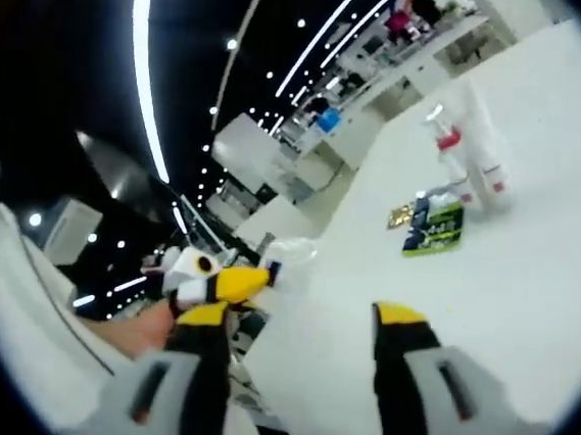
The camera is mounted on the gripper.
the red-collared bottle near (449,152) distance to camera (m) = 0.21
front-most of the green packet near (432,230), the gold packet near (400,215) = green packet
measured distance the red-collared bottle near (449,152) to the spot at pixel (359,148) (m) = 2.79
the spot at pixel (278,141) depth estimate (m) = 4.71
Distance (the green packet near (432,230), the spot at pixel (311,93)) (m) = 5.22
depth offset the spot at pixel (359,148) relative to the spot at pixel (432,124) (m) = 2.53
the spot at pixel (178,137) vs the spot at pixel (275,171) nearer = spot at pixel (178,137)
